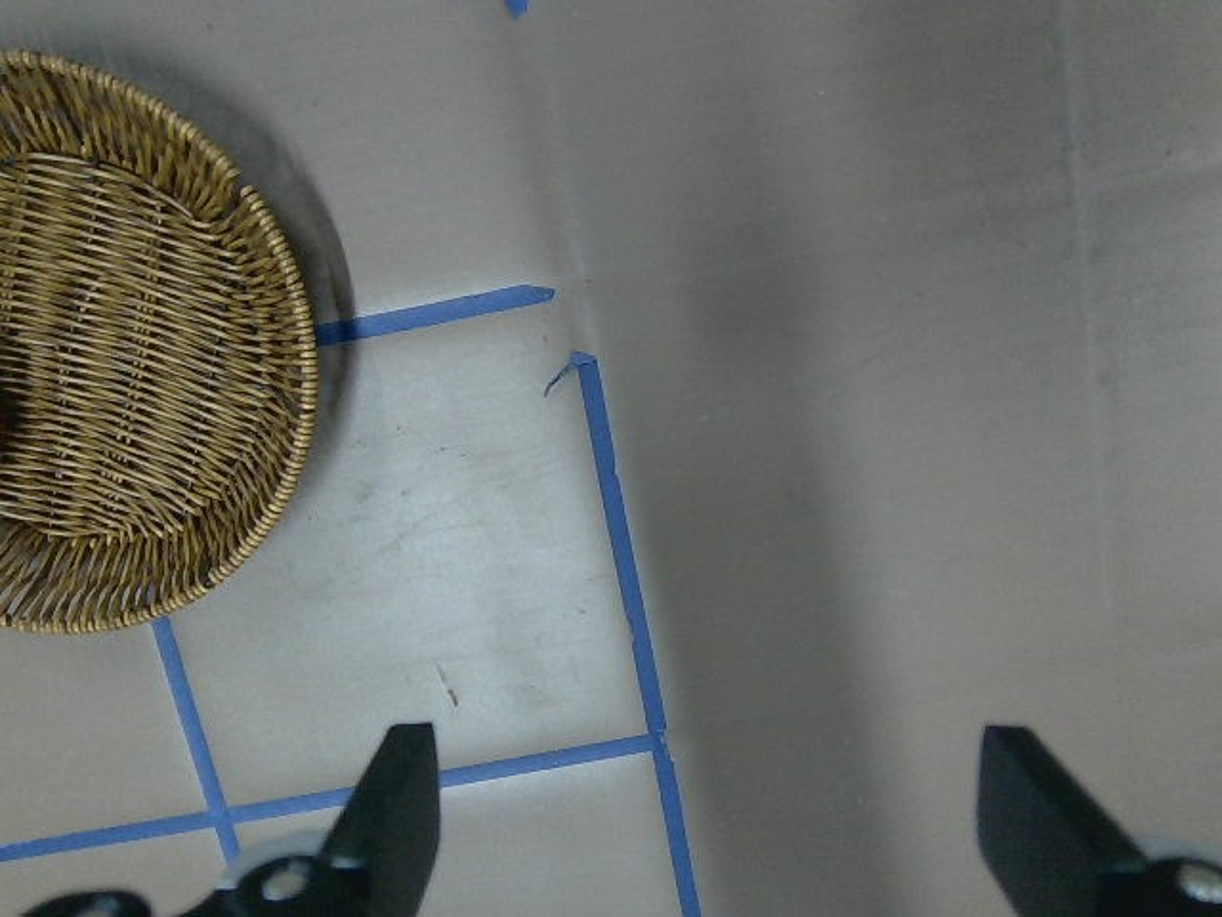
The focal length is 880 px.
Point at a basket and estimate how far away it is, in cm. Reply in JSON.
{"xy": [159, 362], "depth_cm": 41.3}
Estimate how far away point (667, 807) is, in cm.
46.5
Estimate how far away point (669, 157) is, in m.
0.40
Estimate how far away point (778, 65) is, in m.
0.40
